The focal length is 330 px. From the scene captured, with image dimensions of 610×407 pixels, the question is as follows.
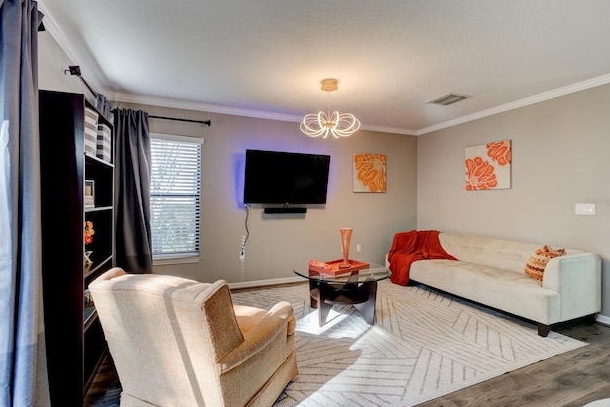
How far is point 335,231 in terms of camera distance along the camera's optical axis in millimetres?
5155

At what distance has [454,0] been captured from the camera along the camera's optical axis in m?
2.06

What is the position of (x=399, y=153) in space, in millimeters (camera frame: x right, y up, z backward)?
(1618, 855, -5708)

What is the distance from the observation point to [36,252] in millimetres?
1590

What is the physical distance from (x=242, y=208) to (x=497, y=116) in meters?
3.63

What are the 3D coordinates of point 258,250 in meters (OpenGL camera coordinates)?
(-0.66, -0.65, -4.64)

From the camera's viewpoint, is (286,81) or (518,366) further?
(286,81)

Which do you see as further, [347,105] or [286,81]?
[347,105]

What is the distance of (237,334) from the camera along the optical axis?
1619mm

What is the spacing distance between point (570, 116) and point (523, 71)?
100 cm

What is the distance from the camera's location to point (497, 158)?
14.5 feet

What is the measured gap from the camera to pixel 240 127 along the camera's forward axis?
454cm

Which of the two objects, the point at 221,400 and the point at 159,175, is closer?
the point at 221,400

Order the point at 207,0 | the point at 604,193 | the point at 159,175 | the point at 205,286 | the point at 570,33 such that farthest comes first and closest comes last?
the point at 159,175, the point at 604,193, the point at 570,33, the point at 207,0, the point at 205,286

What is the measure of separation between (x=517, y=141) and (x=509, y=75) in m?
1.24

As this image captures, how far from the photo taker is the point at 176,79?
3.40 metres

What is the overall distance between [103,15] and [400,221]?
16.0ft

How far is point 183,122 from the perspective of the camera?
4.24 meters

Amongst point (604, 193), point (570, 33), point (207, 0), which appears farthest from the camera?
point (604, 193)

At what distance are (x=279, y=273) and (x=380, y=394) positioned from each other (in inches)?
110

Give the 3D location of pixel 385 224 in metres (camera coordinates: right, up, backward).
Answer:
(1.35, -0.35, -5.59)

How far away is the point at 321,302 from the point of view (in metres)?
3.21

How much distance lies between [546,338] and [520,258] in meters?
1.07
